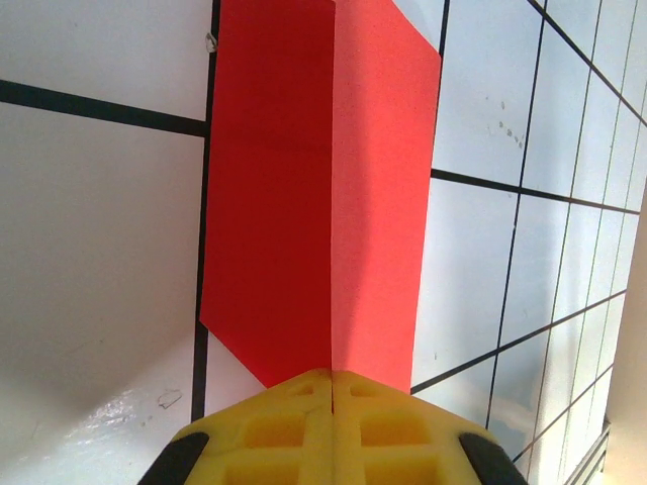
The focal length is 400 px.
Please tell me the depth of the paper at (314, 193) as seen from the camera. In inches, please.
3.5 in
Give me the depth of the spot at (304, 374). In inches, please.
3.4 in
Let me know the depth of the spot at (52, 317). In inches, please.
3.3 in
Let me check the distance from the spot at (322, 141) to the paper at (314, 193). In inches, please.
0.4 in
quick check: the spot at (481, 315) or the spot at (276, 225) closer to cam?
The spot at (276, 225)
Range to the spot at (169, 374)? In inches, please.
4.1 in
